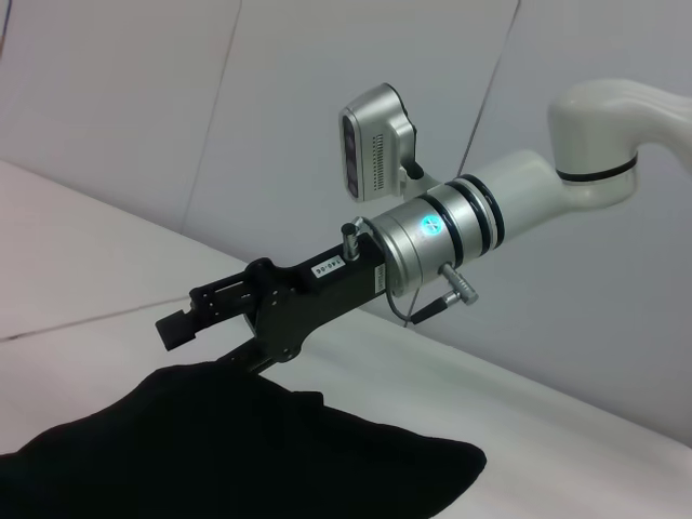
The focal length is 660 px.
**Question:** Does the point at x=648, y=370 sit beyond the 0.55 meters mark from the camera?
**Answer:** yes

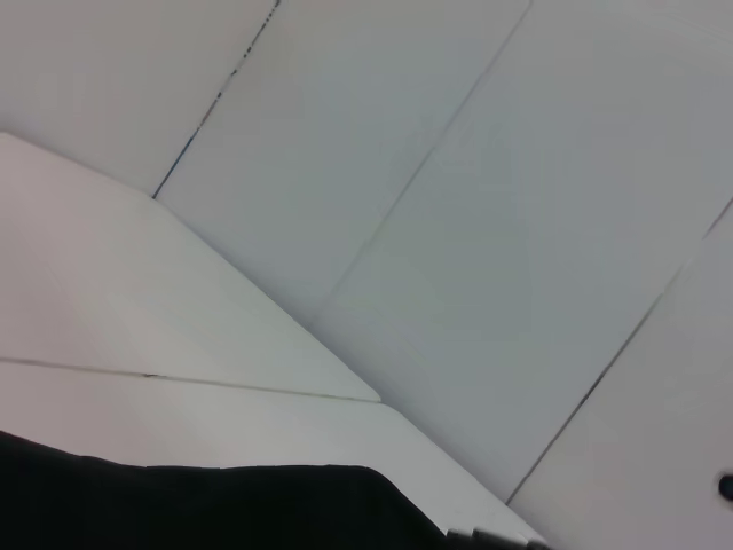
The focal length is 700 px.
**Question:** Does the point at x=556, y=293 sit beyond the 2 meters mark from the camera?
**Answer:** no

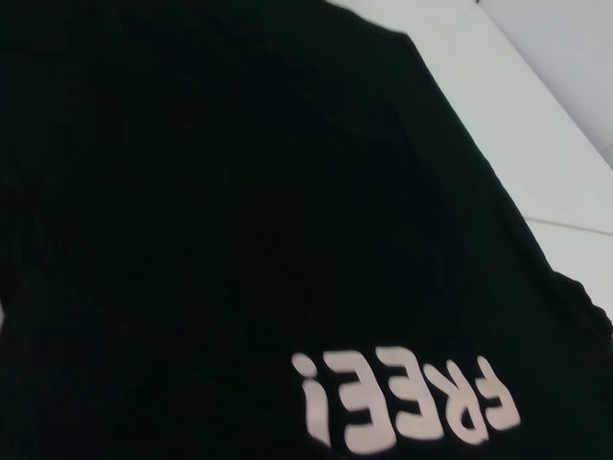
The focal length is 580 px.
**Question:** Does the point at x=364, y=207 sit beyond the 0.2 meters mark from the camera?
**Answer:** yes

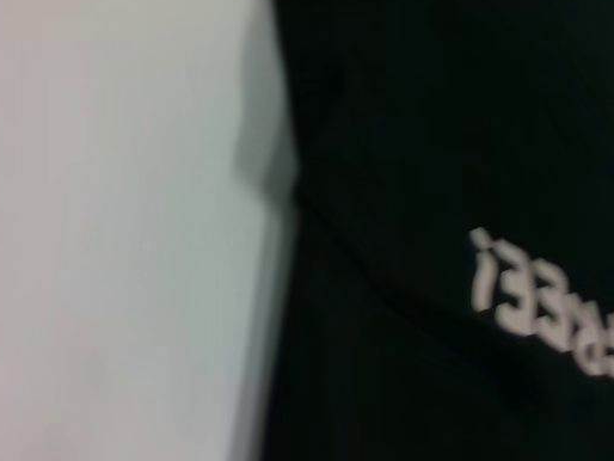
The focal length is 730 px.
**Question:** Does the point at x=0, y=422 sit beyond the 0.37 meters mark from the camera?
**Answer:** no

